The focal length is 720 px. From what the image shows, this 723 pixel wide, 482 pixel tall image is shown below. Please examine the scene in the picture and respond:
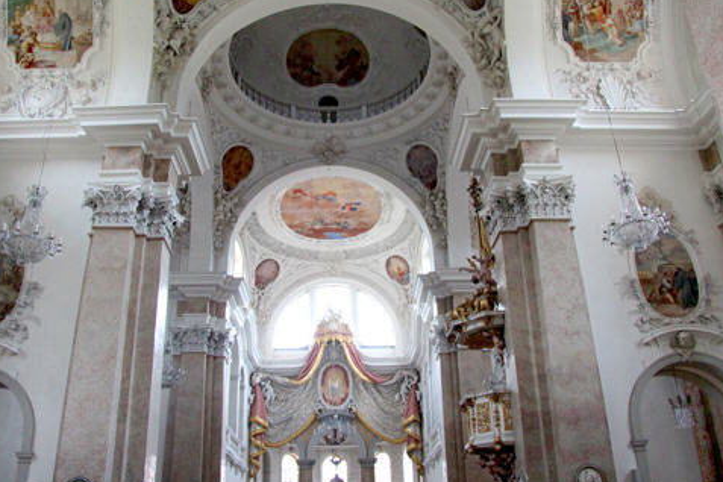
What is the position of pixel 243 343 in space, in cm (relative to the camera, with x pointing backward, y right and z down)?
(-2139, -350, 302)

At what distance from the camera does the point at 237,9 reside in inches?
489

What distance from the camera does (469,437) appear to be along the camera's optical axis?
10.6m

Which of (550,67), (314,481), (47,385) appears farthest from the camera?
(314,481)

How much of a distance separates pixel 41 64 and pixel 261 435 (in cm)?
1405

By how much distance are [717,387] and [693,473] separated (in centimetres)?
156

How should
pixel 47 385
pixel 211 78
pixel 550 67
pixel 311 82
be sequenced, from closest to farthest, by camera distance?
pixel 47 385 → pixel 550 67 → pixel 211 78 → pixel 311 82

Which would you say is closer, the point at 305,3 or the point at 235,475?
the point at 305,3

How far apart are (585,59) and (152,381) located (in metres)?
8.25

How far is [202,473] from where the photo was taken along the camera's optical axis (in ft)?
51.0

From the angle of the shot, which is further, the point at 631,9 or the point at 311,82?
the point at 311,82

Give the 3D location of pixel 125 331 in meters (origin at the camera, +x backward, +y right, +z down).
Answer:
(-9.79, -3.21, 1.22)

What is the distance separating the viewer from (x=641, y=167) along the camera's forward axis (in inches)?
438

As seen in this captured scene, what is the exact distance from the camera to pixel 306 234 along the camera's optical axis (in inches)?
956

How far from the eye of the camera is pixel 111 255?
10054 mm

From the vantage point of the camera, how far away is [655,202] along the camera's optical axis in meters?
10.9

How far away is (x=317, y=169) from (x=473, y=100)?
22.0 feet

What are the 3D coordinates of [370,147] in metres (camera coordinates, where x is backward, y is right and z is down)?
(-18.67, 0.23, -2.42)

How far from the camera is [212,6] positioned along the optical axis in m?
12.4

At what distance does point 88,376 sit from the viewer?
9.33 metres

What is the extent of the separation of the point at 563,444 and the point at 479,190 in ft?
14.3

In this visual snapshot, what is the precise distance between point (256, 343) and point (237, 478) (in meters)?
5.31

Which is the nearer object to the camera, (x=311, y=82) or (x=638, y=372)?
(x=638, y=372)
